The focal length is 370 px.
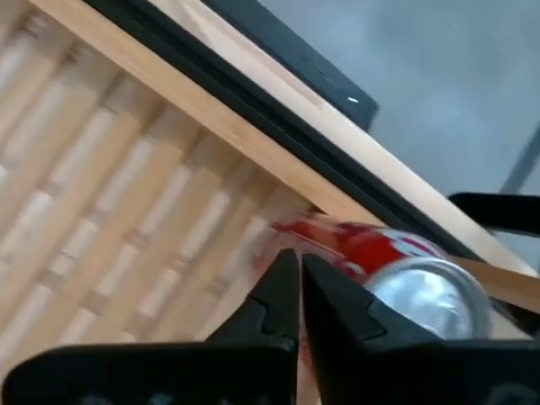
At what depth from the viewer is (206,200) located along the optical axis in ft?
0.714

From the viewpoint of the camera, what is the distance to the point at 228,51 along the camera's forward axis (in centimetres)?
20.6

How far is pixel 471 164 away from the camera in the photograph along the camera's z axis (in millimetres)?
1235

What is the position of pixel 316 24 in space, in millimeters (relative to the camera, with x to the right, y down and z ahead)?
(140, -535, 1088)

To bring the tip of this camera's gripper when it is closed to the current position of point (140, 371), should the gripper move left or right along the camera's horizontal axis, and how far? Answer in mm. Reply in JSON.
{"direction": "left", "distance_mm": 24}

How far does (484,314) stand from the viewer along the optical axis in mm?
126

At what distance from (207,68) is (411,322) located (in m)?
0.176

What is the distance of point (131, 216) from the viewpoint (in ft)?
0.684

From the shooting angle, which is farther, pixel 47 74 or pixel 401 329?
pixel 47 74

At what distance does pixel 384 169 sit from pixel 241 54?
0.112 meters

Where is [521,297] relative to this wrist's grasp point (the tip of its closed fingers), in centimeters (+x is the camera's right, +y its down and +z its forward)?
(9.6, 2.3, 4.5)

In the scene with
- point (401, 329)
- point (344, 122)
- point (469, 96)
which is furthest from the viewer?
point (469, 96)

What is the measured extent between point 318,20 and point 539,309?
111.2cm

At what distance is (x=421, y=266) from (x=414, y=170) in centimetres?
114.8

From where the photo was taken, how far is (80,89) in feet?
0.651

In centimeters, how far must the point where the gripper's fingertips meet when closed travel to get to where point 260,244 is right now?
11.7

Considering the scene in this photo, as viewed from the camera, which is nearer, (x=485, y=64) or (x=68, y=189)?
(x=68, y=189)

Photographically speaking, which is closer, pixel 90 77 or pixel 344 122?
pixel 90 77

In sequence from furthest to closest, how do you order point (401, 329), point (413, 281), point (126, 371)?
point (413, 281), point (401, 329), point (126, 371)

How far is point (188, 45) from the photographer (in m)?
0.198

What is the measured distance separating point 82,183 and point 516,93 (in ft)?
4.904

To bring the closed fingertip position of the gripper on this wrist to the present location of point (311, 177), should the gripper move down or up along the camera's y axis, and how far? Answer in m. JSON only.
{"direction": "up", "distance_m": 0.033}

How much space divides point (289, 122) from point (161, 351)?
189 mm

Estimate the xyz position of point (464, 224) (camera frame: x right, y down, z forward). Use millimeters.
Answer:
(137, 15, 255)

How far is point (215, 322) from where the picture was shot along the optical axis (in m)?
0.222

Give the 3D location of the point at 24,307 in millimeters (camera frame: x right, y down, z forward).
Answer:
(-134, 57, 198)

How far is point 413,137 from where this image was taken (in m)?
1.177
